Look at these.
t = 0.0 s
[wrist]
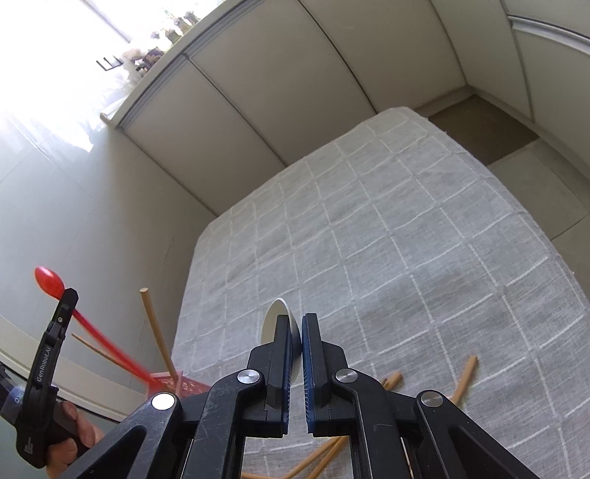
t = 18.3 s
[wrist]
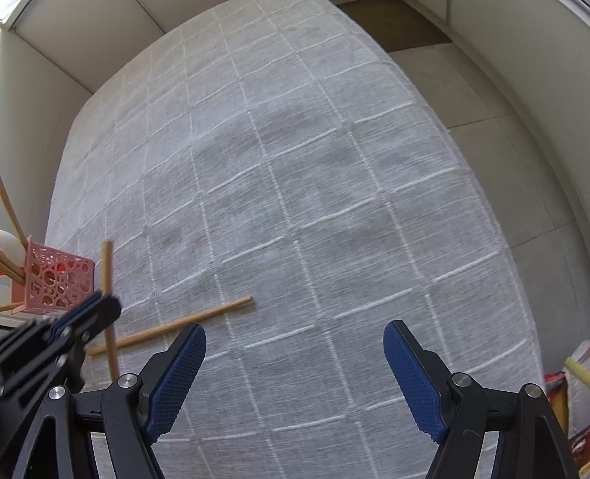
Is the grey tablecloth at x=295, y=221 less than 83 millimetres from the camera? no
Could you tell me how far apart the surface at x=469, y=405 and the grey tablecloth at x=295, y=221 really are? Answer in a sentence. I get 172 millimetres.
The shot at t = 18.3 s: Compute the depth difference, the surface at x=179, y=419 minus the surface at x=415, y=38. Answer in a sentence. Depth difference is -393 millimetres.
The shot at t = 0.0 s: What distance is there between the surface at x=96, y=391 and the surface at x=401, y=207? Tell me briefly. approx 610 millimetres
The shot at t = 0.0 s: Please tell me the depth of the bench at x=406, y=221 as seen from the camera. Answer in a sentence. The camera is 322 millimetres from the bench at x=406, y=221.
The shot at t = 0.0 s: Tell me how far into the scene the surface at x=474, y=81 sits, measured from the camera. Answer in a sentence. It's about 683 millimetres away.
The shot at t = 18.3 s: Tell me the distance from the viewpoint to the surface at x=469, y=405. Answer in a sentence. The surface at x=469, y=405 sits about 49 millimetres away.
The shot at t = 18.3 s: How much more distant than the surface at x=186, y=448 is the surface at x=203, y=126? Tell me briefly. About 76 millimetres further away.
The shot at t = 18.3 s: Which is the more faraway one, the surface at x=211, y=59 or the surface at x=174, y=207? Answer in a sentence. It would be the surface at x=211, y=59.
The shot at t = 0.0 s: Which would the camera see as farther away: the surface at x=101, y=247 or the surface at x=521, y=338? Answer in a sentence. It would be the surface at x=101, y=247.
